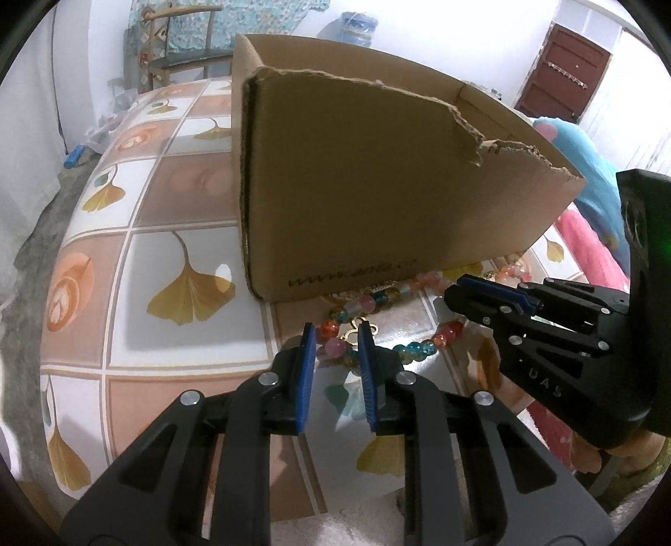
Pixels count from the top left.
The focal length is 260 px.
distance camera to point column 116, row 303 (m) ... 0.112
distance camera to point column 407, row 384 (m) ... 0.081
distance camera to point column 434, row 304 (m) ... 0.169
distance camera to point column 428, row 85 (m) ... 0.275
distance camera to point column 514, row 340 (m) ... 0.107
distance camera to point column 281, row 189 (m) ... 0.078
